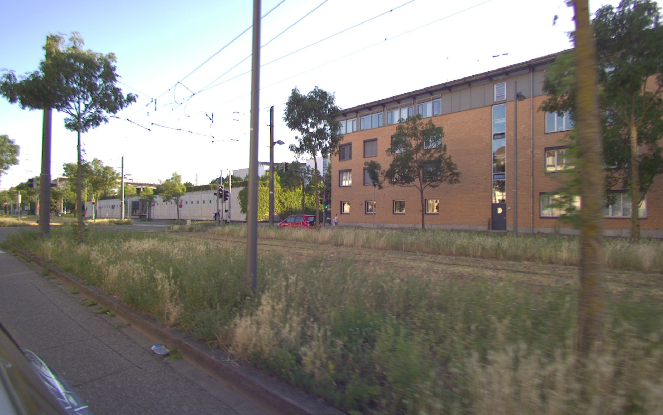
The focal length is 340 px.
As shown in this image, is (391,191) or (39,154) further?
(391,191)

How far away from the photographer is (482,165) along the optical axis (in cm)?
3114

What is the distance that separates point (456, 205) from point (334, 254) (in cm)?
2494

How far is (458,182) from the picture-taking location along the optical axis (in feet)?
107

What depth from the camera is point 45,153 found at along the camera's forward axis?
14149 mm

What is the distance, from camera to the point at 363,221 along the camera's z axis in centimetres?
4011

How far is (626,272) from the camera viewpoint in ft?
25.6

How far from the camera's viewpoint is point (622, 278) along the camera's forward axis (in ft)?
23.1

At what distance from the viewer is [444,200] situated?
33.5 meters

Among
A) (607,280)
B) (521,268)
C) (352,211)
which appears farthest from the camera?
(352,211)

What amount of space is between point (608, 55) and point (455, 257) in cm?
865

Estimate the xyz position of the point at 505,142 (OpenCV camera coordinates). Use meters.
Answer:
(15.57, -5.38, 29.88)

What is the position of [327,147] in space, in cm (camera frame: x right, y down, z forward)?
(7, -337, 2035)

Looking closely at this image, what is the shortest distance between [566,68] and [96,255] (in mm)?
8826

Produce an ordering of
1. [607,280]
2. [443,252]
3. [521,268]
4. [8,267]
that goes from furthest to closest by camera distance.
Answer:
[443,252] → [8,267] → [521,268] → [607,280]

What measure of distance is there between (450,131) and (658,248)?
84.5 ft

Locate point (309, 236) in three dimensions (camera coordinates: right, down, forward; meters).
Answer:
(-0.81, 1.37, 16.34)

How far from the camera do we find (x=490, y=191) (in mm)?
30627

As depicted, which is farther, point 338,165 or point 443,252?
point 338,165

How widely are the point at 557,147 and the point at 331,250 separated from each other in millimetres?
24696

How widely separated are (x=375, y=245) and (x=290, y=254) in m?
4.17

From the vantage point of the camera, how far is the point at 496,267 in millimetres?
8330

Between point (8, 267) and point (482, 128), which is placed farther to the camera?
point (482, 128)
